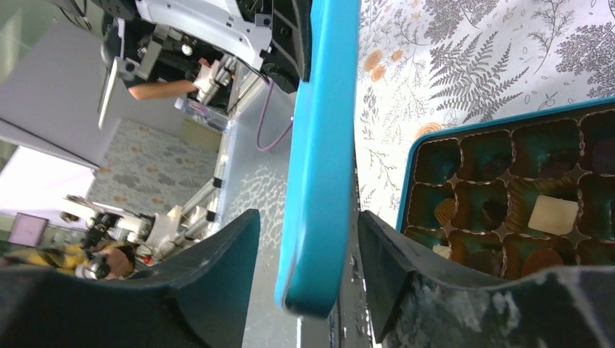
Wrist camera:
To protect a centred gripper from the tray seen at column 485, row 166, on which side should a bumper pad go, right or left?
right

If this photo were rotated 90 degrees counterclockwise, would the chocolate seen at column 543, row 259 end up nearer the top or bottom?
top

